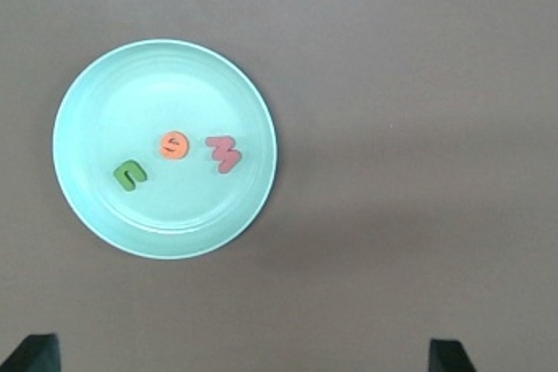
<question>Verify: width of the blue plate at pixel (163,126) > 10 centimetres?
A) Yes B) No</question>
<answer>A</answer>
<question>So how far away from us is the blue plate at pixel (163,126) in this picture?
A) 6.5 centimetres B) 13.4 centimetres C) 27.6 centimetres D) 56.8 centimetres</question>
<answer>D</answer>
